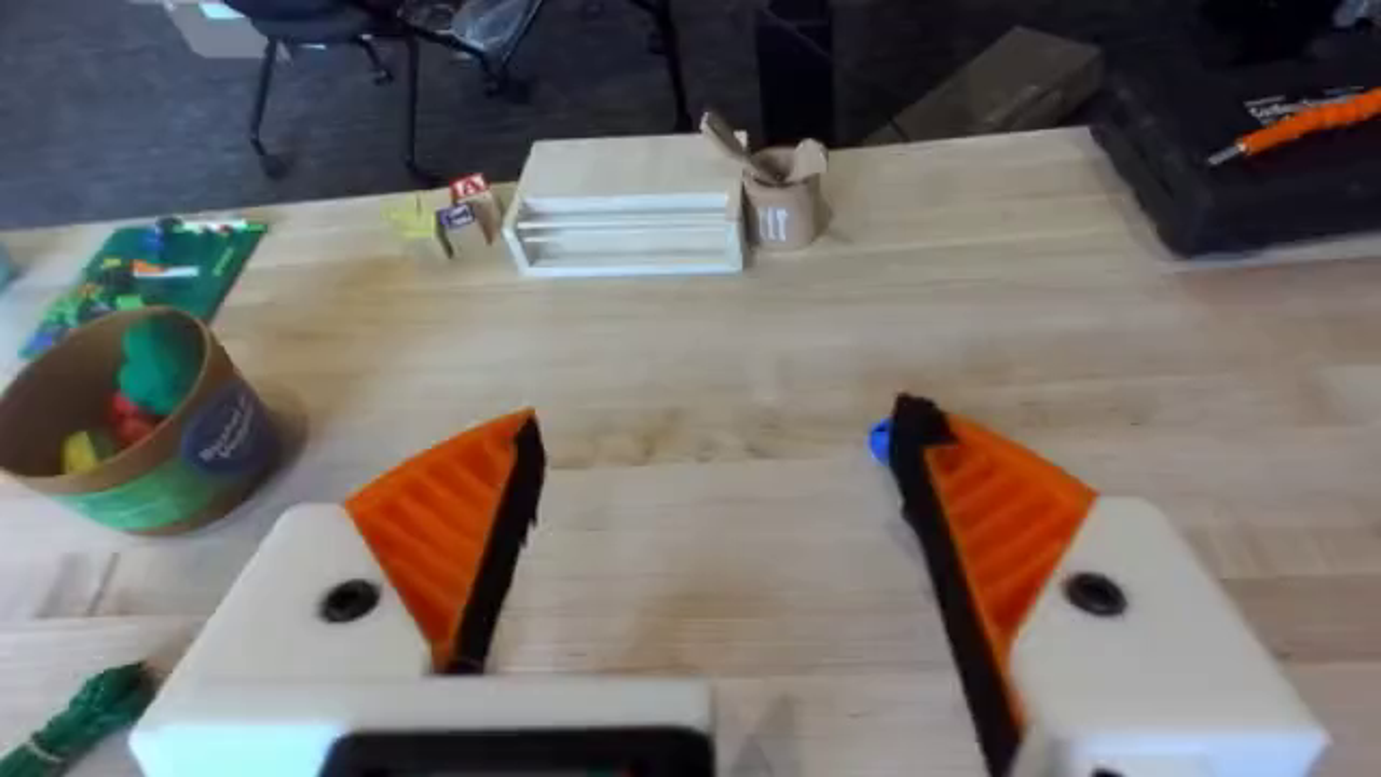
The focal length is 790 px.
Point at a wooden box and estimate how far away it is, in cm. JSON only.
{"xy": [626, 206], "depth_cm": 63.0}
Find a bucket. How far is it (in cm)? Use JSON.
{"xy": [195, 441], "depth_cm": 50.1}
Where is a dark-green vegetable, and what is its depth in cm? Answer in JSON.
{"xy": [89, 709], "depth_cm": 45.3}
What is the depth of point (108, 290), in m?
0.713
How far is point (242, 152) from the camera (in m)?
2.664
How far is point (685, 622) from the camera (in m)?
0.462
